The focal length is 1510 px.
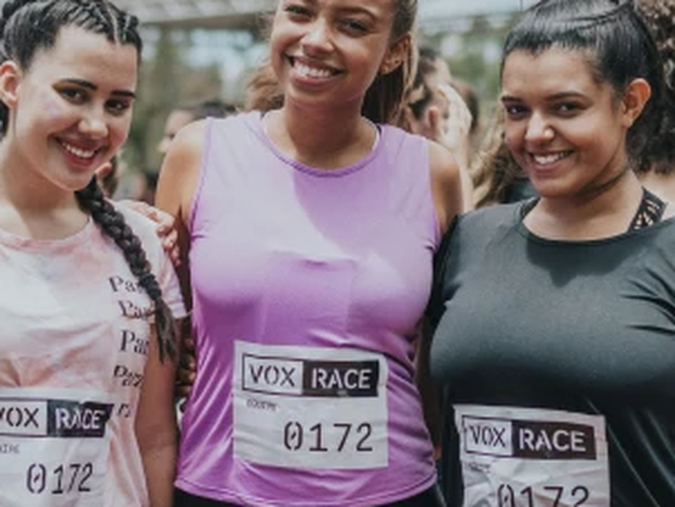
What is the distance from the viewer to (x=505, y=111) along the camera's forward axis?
103 inches

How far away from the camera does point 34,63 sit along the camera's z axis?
2.56 m

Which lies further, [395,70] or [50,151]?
[395,70]

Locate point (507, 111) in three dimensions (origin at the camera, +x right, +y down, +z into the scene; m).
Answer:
(0.29, -0.24, 2.59)

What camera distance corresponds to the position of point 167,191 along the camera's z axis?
2.90 metres

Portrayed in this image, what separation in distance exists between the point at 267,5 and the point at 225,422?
0.86 metres

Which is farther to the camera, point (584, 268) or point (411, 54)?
point (411, 54)

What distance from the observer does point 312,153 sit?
2830 mm

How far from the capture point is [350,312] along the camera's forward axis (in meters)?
2.66

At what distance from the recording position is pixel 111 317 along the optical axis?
254 centimetres

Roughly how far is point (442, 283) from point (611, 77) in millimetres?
458

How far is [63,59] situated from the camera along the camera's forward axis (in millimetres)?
2528

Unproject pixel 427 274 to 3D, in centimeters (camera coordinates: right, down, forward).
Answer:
(16, 4, 271)

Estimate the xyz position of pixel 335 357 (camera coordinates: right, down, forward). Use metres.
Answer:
(-0.01, 0.18, 2.65)

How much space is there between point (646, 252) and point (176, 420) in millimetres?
890

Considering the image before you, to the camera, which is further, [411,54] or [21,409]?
[411,54]

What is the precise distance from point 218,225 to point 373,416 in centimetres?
44

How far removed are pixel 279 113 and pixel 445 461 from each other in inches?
29.0

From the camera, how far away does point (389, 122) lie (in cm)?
312

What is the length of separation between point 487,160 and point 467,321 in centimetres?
137

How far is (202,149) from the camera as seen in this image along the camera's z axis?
286 cm
